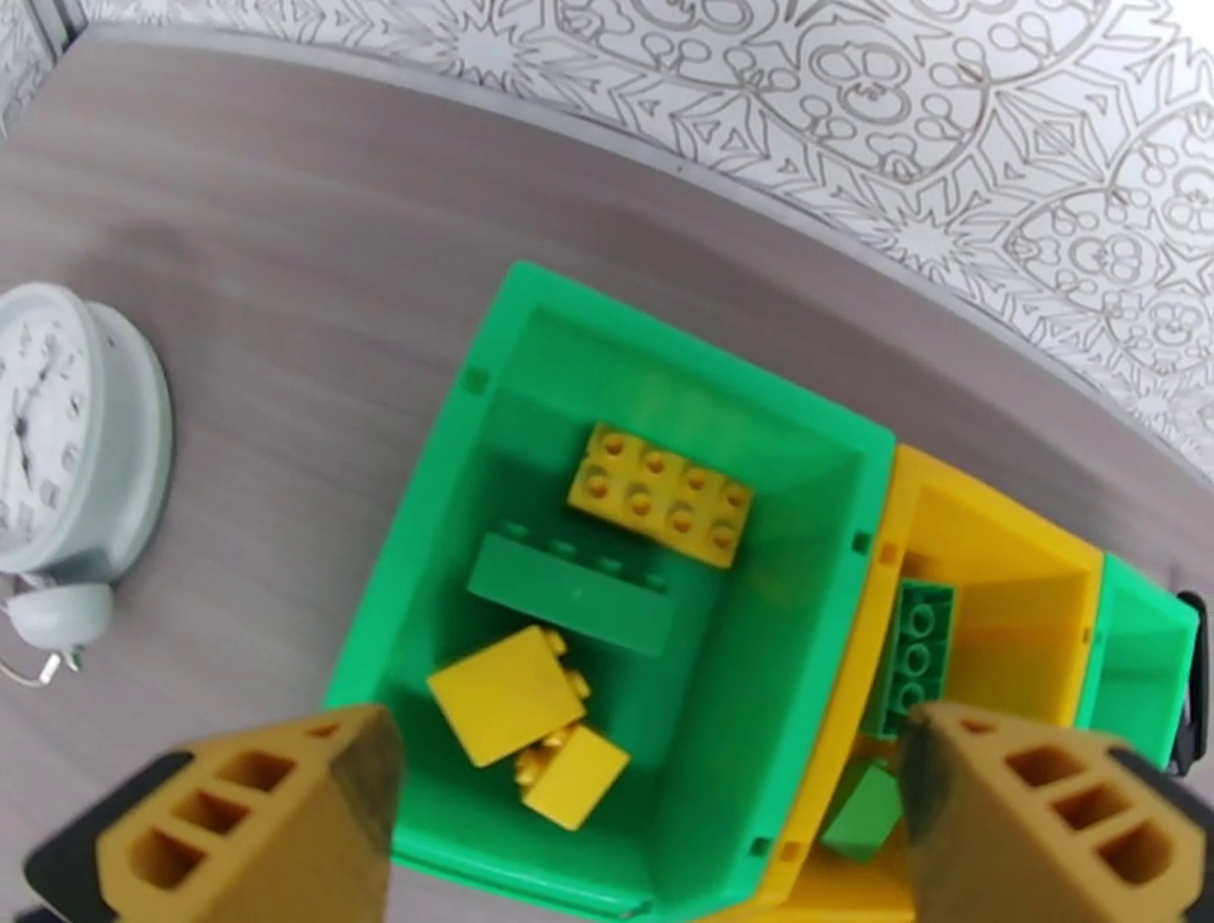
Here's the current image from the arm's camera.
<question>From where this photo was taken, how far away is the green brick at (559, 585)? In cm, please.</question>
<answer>In this image, the depth of the green brick at (559, 585) is roughly 18.7 cm.</answer>
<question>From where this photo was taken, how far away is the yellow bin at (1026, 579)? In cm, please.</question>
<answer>In this image, the depth of the yellow bin at (1026, 579) is roughly 22.4 cm.</answer>
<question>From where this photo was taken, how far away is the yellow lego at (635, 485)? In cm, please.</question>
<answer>In this image, the depth of the yellow lego at (635, 485) is roughly 22.2 cm.</answer>
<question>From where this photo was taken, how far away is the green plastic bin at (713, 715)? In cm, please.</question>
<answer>In this image, the depth of the green plastic bin at (713, 715) is roughly 19.3 cm.</answer>
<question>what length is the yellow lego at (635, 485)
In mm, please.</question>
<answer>From one end to the other, the yellow lego at (635, 485) is roughly 63 mm.</answer>
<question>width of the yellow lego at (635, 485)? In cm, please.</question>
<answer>To grasp the yellow lego at (635, 485), the gripper must open about 3.1 cm.</answer>
